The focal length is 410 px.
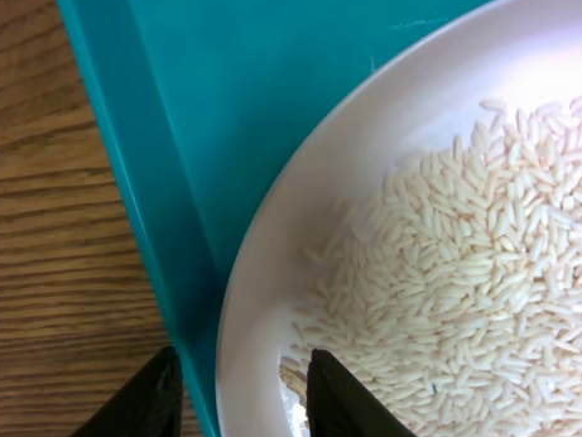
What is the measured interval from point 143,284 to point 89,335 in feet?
0.09

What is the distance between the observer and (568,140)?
101 millimetres

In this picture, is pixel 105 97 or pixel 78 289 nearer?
pixel 105 97

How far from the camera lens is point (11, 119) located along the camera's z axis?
4.88 inches

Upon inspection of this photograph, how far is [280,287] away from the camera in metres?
0.11

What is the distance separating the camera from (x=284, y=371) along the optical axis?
0.11 meters

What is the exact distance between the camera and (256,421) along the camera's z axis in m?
0.11

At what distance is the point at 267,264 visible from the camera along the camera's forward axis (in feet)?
0.34

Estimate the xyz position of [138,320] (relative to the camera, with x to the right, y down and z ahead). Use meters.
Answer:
(-0.050, 0.033, 0.129)

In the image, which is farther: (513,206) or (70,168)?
(70,168)

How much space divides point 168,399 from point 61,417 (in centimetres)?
8.5

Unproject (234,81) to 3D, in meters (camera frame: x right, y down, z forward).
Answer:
(-0.016, -0.039, 0.115)

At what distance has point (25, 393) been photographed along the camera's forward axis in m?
0.14

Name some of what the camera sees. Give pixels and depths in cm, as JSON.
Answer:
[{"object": "plate", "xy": [259, 248], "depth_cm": 10.1}]

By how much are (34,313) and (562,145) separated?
16.1 centimetres

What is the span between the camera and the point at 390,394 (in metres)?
0.11

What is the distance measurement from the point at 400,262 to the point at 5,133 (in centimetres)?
12.9
